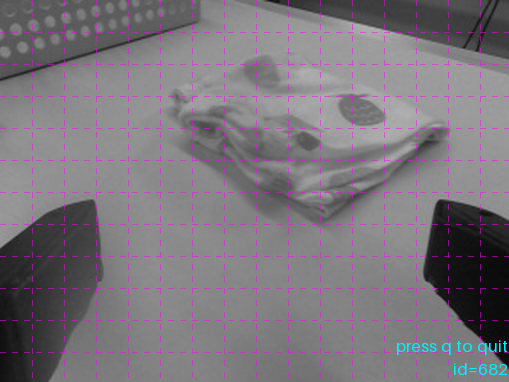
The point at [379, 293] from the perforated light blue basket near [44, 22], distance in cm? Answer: 34.1cm or so.
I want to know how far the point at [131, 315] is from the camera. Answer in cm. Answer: The point at [131, 315] sits about 14.9cm away.
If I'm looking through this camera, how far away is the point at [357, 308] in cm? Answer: Its depth is about 15.6cm.
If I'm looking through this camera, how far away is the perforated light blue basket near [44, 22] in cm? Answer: 30.8cm from the camera.
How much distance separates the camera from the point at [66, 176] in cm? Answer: 21.3cm.
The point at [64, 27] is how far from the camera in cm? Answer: Looks like 32.2cm.
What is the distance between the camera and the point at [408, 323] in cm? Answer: Looks like 15.2cm.
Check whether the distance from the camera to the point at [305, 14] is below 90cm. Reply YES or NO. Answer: YES
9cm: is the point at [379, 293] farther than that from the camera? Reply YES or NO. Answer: YES
